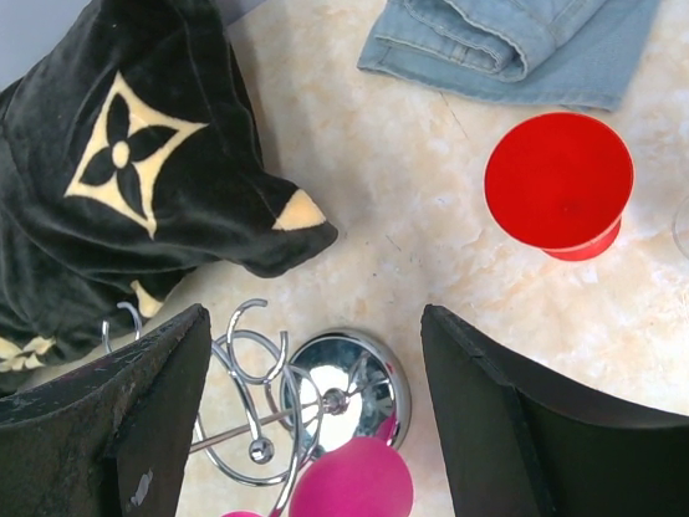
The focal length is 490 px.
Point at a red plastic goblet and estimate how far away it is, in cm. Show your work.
Position in the image: (559, 182)
Edge pixels: (489, 160), (626, 205)
Size in pixels = sqrt((626 - 489)^2 + (205 - 160)^2) = 144 px
Real size: about 8.2 cm
Distance from the camera = focal length * real size / size in pixels = 490 * 8.2 / 144 = 27.9 cm
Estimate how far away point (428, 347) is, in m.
0.141
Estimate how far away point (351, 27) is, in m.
0.570
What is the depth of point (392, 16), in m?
0.502
